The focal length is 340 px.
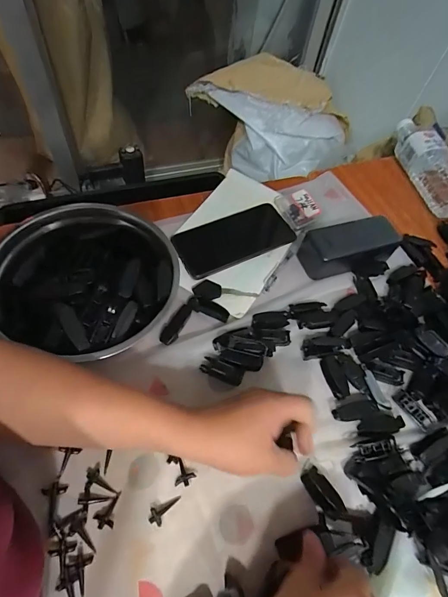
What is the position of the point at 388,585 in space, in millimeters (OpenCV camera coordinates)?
(137, 240, 287)

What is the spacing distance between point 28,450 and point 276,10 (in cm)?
125.7

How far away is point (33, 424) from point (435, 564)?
0.365 m

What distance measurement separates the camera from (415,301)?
0.451 meters

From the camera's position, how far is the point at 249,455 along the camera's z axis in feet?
0.930

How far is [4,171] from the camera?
4.688 ft

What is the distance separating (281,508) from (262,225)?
0.352m

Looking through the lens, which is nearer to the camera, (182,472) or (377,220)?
(182,472)

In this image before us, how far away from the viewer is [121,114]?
119.5cm

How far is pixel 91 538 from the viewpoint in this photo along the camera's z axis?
30.3 cm

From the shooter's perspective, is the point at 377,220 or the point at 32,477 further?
the point at 377,220

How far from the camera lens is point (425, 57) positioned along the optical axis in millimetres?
1115

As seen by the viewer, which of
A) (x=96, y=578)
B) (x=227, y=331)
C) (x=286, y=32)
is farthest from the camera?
(x=286, y=32)

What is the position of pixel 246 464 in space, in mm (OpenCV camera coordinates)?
(18, 137, 283)

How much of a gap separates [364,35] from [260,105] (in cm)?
38.5

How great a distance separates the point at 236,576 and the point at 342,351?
0.821ft

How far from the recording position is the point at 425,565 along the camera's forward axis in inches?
12.20

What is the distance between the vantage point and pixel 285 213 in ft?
1.687

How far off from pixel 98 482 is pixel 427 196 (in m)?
0.624

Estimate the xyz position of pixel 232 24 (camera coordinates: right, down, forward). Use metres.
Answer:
(0.028, -0.909, 1.140)

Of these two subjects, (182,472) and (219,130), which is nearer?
(182,472)

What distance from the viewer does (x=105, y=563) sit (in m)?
0.296

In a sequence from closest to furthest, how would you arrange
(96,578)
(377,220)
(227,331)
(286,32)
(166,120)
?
(96,578) < (227,331) < (377,220) < (286,32) < (166,120)
